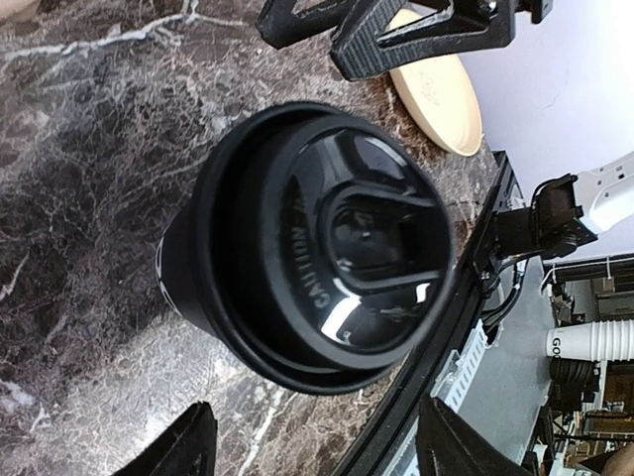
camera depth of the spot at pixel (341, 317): 8 centimeters
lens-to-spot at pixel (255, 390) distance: 19 centimeters
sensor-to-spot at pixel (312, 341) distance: 8 centimeters
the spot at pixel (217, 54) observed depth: 21 centimeters
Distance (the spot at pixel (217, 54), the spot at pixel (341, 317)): 21 centimeters
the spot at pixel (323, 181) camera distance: 9 centimeters
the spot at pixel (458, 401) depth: 33 centimeters
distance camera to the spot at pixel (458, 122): 40 centimeters
